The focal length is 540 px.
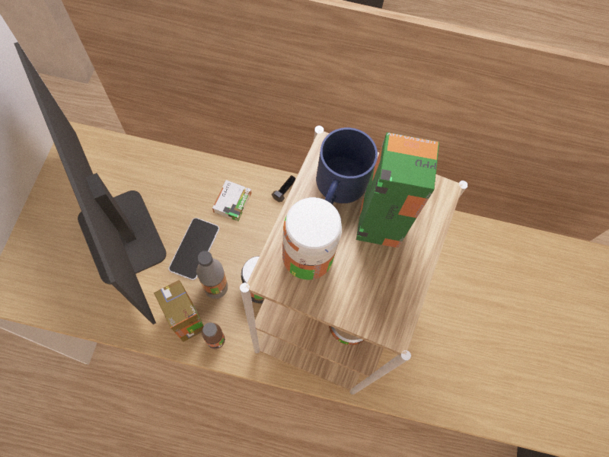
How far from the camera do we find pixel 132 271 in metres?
1.215

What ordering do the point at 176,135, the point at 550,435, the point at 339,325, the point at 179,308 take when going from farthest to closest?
the point at 176,135, the point at 550,435, the point at 179,308, the point at 339,325

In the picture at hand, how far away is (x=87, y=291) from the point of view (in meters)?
1.338

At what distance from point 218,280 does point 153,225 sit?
0.288 meters

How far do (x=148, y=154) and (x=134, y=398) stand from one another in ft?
3.487

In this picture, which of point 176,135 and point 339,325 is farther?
point 176,135

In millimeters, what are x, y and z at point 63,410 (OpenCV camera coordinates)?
(-909, 688, 2051)

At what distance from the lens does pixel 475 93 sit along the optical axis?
136.2 cm

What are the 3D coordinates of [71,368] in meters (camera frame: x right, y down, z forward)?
(-0.905, 0.542, 2.109)

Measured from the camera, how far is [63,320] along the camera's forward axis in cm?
131.0

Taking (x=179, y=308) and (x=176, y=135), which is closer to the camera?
(x=179, y=308)

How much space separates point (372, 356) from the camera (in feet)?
3.370

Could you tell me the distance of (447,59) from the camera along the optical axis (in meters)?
1.278

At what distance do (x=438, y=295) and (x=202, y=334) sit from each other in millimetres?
593

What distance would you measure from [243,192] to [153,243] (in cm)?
26.4

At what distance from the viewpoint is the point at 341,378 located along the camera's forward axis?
4.190 ft

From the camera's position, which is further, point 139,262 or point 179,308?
point 139,262

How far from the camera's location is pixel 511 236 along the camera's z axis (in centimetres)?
145.0

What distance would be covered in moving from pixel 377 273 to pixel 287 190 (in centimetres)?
69.1

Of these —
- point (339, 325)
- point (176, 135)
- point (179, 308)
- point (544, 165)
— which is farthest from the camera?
point (176, 135)

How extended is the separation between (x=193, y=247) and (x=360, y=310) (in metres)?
0.711

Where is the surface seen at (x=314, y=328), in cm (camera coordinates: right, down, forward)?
(1.8, 19.2, 104.1)

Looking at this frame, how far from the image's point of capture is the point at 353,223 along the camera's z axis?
82.6 centimetres
